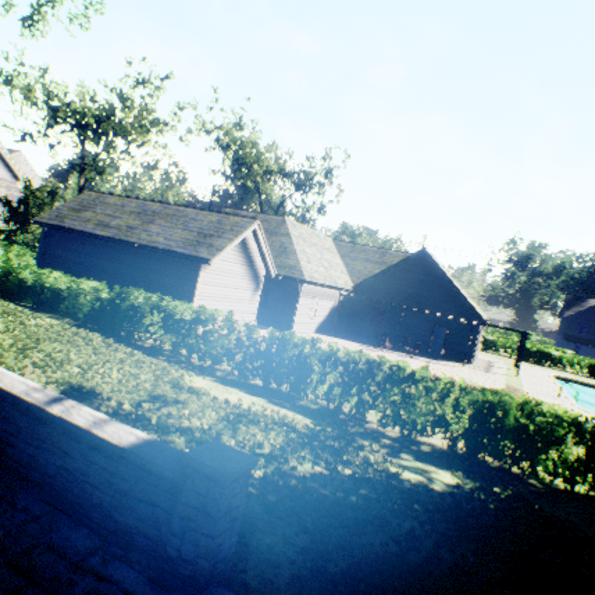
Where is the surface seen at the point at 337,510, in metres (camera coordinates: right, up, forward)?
(0.52, -2.76, 5.76)

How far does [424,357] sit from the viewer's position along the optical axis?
3049 centimetres

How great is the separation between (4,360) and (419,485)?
25.2ft

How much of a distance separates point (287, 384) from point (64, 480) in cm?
959

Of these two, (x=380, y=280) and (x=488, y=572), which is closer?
(x=488, y=572)

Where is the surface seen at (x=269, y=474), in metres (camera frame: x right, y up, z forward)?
(-0.40, -2.50, 6.31)

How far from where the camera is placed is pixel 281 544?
436 cm

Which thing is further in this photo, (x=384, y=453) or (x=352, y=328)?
(x=352, y=328)

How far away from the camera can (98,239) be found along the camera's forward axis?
2125 cm

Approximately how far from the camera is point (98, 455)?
4033mm

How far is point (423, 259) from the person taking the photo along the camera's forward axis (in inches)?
1352

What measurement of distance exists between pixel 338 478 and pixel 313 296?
22498 millimetres

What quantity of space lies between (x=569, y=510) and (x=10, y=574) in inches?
394

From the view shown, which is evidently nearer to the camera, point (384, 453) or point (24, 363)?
point (24, 363)

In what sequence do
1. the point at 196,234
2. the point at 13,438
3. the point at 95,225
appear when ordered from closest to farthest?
the point at 13,438 → the point at 196,234 → the point at 95,225

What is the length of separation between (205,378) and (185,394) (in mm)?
2917

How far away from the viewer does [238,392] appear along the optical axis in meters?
12.0

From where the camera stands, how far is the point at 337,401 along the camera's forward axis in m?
13.1

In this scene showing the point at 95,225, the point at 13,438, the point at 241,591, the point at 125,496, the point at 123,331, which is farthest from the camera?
the point at 95,225

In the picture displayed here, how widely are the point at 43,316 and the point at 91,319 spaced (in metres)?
1.53

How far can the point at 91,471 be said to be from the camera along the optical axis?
13.3ft

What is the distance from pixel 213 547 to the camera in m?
3.44

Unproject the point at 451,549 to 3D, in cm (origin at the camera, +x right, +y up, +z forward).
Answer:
(197, -322, 566)
